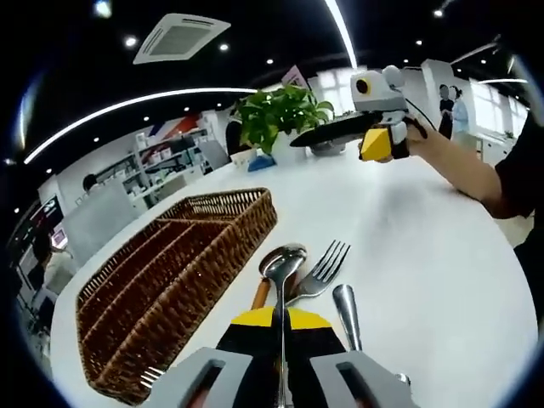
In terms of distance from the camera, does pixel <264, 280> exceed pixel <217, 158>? No
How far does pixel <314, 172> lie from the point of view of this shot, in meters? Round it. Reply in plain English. About 0.47 m from the camera.
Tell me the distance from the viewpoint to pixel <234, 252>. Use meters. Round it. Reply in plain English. It's 0.19 m away.
